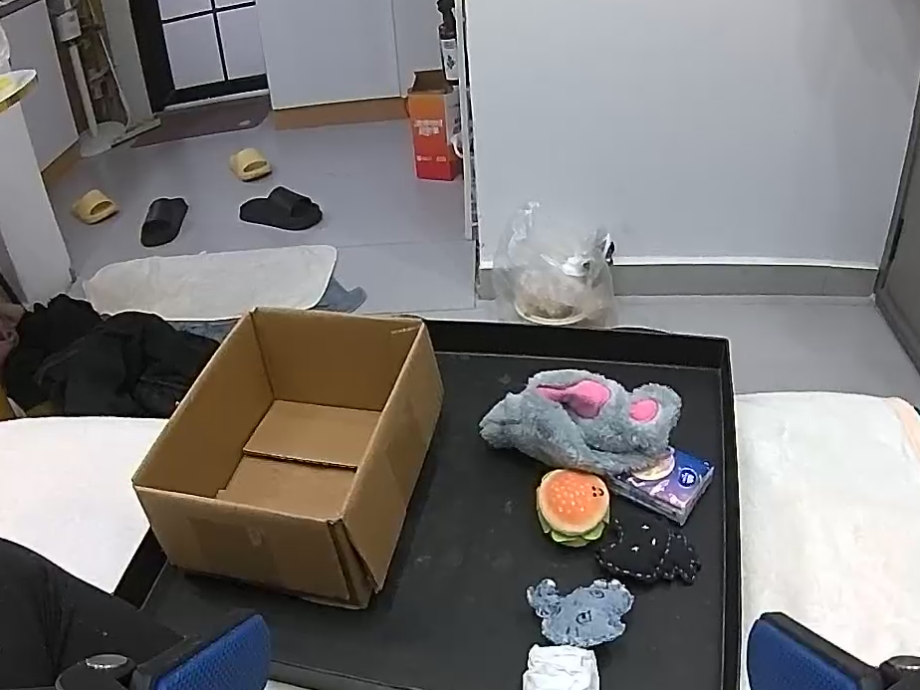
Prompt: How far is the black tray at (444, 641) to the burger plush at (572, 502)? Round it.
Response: 13 cm.

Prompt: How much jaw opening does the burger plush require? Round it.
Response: 5 cm.

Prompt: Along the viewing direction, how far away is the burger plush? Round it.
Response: 49 cm.

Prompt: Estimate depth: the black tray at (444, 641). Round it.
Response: 45 cm.

